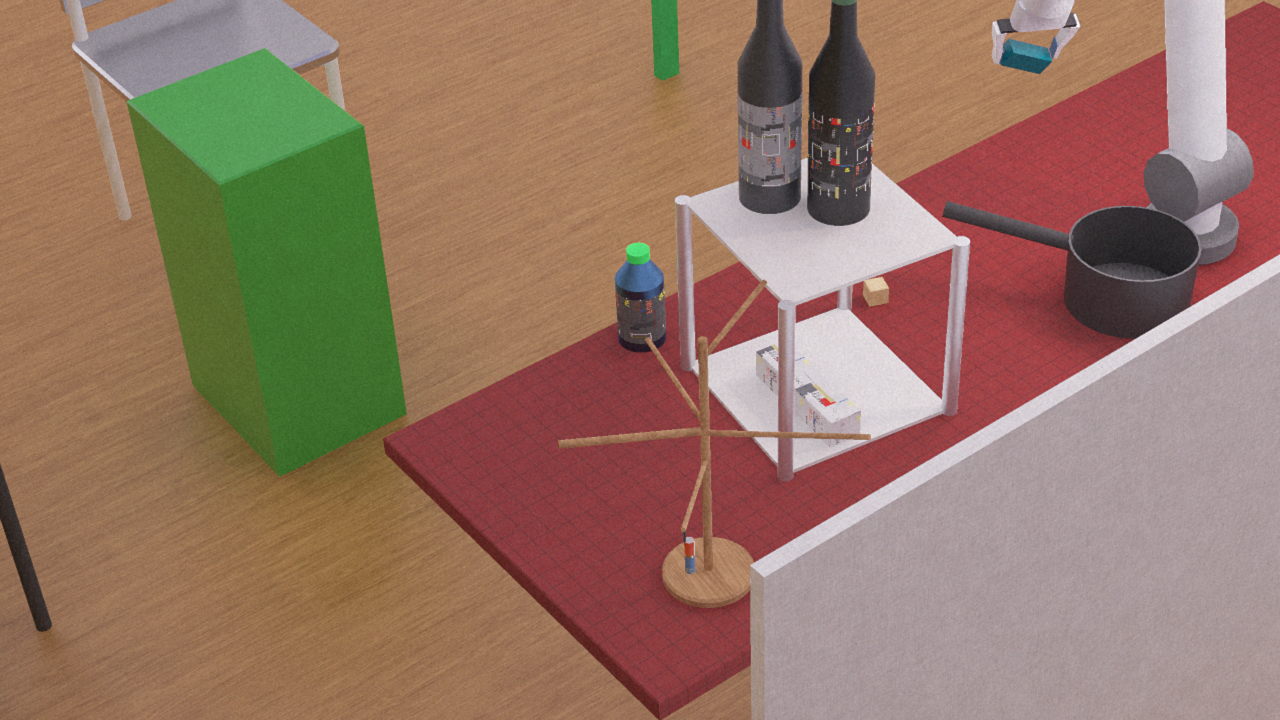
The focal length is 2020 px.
Weighing pixel (732,89) against pixel (774,164) for camera distance, the nearer is pixel (774,164).
Straight-line distance, the box at (812,396) to the pot at (1117,254): 1.8ft.
Straight-line distance, the bottle at (640,301) to pixel (774,164): 1.0ft.
The distance separating pixel (357,548) and the block at (1025,56) is roughly 5.0ft.
The real-world distance between pixel (975,137) and pixel (1193,272) is approximately 6.9ft.
